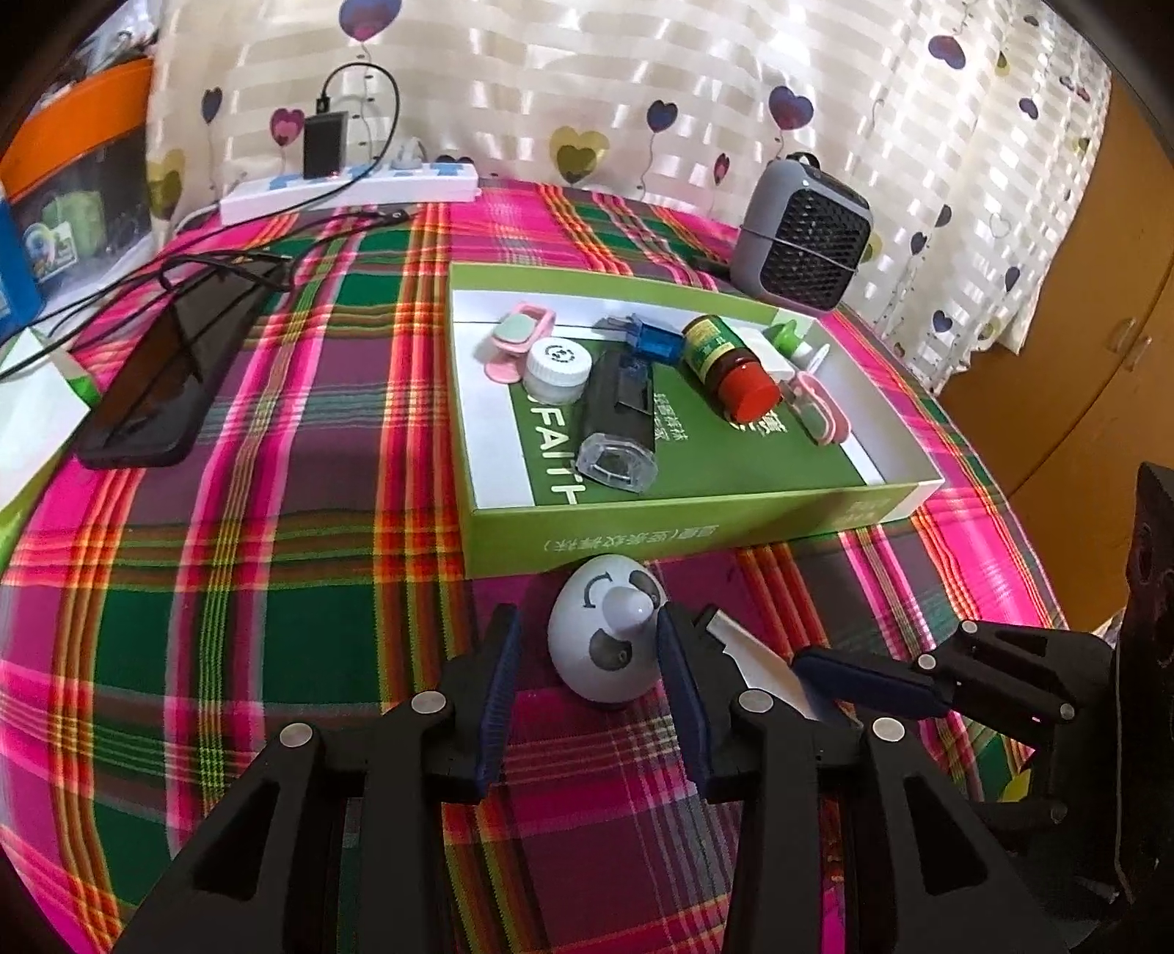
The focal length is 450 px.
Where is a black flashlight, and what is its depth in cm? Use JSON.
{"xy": [617, 412], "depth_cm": 16.3}
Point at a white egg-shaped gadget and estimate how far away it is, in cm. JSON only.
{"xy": [610, 646], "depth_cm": 11.4}
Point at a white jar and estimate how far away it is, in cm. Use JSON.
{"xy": [558, 360], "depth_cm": 17.9}
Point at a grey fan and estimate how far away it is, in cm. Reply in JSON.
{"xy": [800, 235], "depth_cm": 28.2}
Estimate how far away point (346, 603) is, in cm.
11.9
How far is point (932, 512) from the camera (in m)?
0.23
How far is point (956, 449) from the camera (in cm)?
30.3
